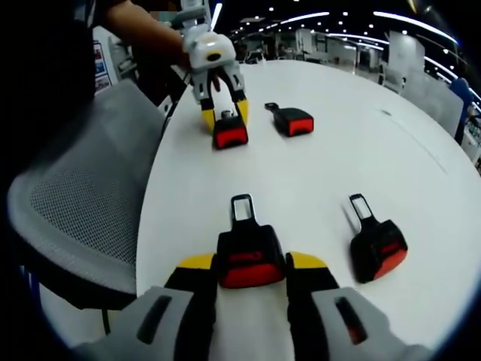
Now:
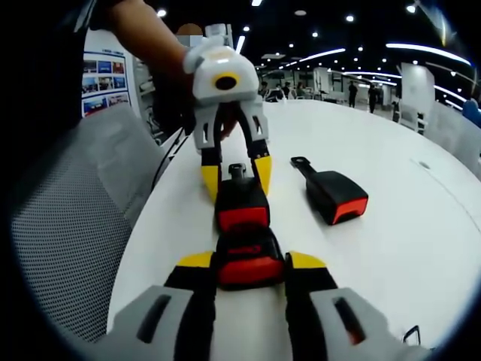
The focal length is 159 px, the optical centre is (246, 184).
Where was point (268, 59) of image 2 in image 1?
[247, 23]
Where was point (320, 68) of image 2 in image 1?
[303, 29]
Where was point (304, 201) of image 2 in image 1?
[273, 128]
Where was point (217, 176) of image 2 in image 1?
[213, 116]
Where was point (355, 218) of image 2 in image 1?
[307, 134]
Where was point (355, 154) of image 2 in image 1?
[319, 101]
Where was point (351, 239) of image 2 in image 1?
[304, 144]
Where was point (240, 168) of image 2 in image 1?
[229, 113]
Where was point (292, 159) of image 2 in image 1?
[266, 104]
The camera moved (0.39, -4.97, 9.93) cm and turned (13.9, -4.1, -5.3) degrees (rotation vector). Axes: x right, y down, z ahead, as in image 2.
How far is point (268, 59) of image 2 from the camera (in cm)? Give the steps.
Same point in image 1: (247, 23)
Lens distortion: too large to triangulate
Depth ≈ 470.4 cm
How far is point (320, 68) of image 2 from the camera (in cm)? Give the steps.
Same point in image 1: (303, 29)
Lens distortion: too large to triangulate
Depth ≈ 435.1 cm
